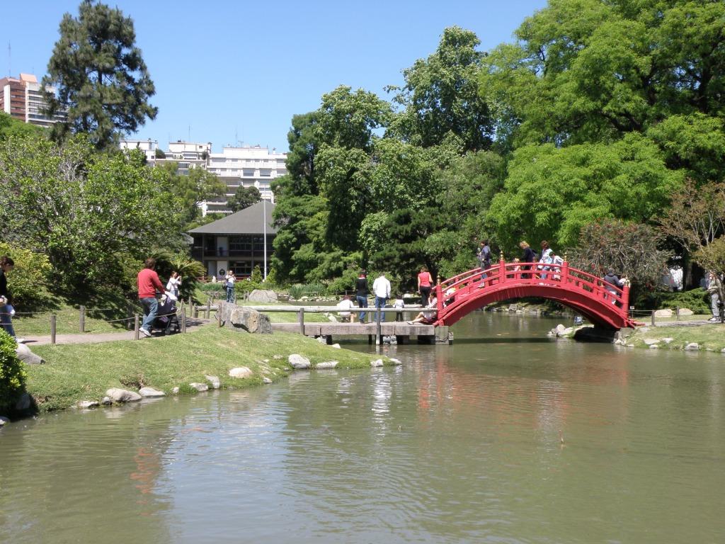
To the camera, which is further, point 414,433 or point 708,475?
point 414,433

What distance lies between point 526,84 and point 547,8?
13.1ft

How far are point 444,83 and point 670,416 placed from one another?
4178 cm

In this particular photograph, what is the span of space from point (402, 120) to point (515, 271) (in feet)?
92.6

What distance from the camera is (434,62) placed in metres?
52.6

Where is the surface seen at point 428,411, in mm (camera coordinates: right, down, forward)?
(1218, 2573, 13555)

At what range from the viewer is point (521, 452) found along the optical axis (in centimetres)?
1063

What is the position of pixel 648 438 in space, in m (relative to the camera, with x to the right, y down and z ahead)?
(4.46, 2.59, 11.50)

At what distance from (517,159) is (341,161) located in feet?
60.7

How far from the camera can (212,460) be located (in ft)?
33.4

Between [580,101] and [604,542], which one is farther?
[580,101]

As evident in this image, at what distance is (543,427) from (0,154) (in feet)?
59.9

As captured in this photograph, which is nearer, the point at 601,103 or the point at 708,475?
the point at 708,475

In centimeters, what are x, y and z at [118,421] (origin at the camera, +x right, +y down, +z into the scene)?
(-409, 251, 1234)

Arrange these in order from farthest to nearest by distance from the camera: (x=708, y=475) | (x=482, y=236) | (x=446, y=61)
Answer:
(x=446, y=61) > (x=482, y=236) > (x=708, y=475)

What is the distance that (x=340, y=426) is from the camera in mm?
12297

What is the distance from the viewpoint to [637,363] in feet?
68.2

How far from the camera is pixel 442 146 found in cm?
5000

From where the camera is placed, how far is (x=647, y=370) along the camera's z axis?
1938cm

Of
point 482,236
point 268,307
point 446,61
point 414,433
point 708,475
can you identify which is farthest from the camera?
point 446,61

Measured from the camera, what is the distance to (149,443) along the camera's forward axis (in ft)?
35.9

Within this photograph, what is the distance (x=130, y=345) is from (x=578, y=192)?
70.2 feet

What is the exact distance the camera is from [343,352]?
20.2 metres
